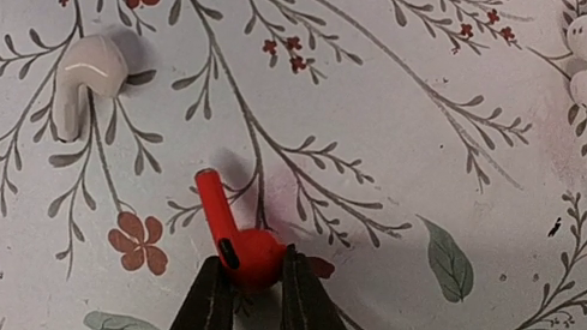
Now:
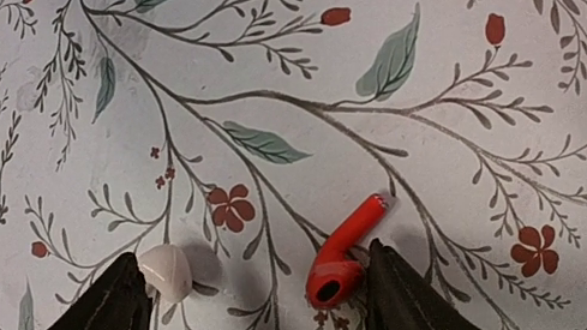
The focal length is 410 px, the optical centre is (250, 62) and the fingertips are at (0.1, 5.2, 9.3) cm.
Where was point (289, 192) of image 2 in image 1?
out of view
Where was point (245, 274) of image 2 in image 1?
[177, 39]
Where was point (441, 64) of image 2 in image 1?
out of view
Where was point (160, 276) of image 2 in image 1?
[91, 66]
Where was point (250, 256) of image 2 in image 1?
[176, 19]
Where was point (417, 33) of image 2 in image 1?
out of view
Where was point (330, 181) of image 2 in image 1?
out of view
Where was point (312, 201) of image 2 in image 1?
out of view
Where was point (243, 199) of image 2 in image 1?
out of view
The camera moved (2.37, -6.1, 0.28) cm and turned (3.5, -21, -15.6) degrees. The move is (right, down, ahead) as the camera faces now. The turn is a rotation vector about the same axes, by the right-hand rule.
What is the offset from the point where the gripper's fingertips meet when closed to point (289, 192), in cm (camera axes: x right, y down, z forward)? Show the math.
Match in image 1: out of view, so can't triangulate
Depth by eye ≈ 11.2 cm
Right of the camera ≈ 1.1 cm
Down from the camera ≈ 3.7 cm
From the fingertips = (right, down, depth) - fingertips = (1.1, 3.7, 11.2) - (0.1, 5.2, 9.3) = (1.0, -1.5, 1.9) cm
If I closed now, would that point be between the fingertips? no
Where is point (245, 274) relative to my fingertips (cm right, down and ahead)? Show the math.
Match in image 1: (177, 39)
Lens distortion: too large to triangulate
Depth by eye ≈ 10.9 cm
Right of the camera ≈ -0.1 cm
Down from the camera ≈ 6.2 cm
From the fingertips = (right, down, depth) - fingertips = (-0.1, 6.2, 10.9) - (0.1, 5.2, 9.3) = (-0.2, 1.0, 1.6) cm
If I closed now, would that point be between the fingertips? maybe
